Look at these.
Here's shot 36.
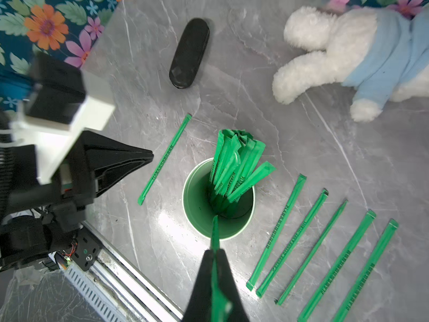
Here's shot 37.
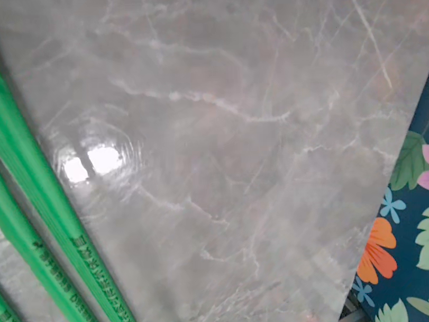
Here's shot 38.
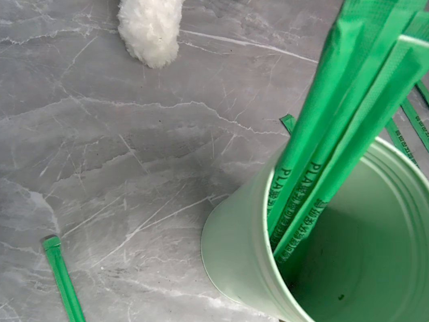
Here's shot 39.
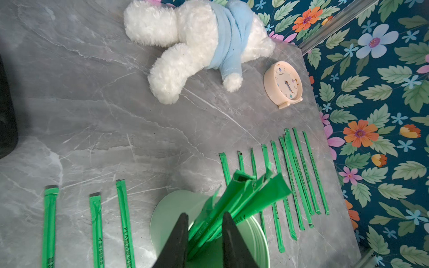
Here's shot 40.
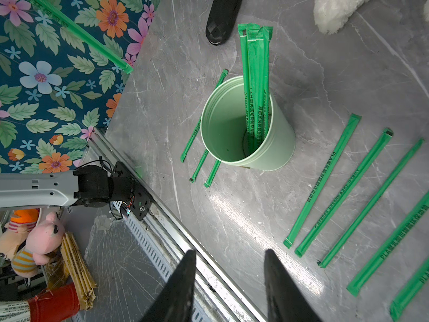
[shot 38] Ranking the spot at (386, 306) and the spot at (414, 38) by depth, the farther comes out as the spot at (386, 306).
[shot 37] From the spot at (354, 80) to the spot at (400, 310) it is 30.5 cm.
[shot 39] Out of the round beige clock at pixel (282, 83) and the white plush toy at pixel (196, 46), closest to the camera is the white plush toy.
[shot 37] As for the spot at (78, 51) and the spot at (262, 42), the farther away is the spot at (262, 42).
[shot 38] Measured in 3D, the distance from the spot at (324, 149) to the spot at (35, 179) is 25.8 cm.
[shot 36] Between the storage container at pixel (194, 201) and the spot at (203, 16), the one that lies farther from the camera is the spot at (203, 16).
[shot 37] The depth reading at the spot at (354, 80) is 18.1 cm.
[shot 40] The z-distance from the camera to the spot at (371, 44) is 27.9 cm.
